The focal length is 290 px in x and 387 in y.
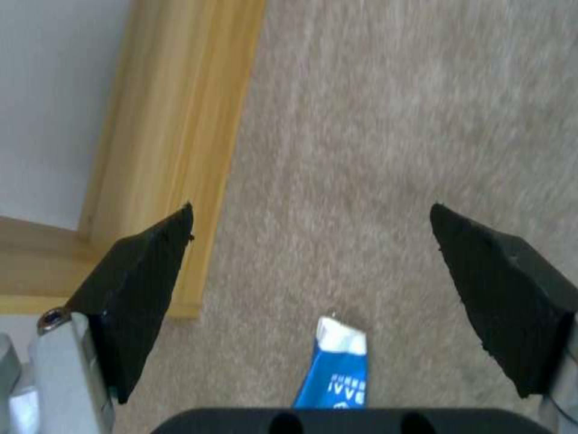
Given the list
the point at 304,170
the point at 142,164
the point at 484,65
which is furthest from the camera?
the point at 142,164

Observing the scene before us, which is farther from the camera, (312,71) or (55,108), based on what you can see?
(55,108)

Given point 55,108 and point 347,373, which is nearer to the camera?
point 347,373

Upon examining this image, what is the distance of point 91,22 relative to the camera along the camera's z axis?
718 mm

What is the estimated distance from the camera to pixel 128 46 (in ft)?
2.081

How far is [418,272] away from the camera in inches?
11.05

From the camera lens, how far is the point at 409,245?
29.0cm

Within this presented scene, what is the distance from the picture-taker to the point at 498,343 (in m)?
0.087

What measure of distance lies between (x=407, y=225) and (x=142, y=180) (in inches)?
16.17

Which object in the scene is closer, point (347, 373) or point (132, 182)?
point (347, 373)

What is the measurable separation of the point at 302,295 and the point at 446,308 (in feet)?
0.529

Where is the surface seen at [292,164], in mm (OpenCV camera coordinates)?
(2, -50, 402)

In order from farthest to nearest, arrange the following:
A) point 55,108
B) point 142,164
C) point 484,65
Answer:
point 55,108 → point 142,164 → point 484,65

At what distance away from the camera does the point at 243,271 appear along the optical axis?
1.417 ft

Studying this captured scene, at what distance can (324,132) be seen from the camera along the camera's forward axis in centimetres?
37.7

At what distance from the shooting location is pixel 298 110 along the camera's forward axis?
0.411 m

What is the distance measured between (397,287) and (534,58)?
0.190 m

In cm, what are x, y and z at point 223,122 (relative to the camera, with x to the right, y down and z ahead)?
(-11.0, -11.0, 47.1)

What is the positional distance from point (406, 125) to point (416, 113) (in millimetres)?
13

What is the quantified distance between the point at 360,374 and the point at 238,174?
0.293 metres

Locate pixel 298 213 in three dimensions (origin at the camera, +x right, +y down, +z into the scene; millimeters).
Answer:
(9, 0, 384)

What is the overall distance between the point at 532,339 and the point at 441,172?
0.228m

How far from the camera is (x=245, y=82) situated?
49.0cm
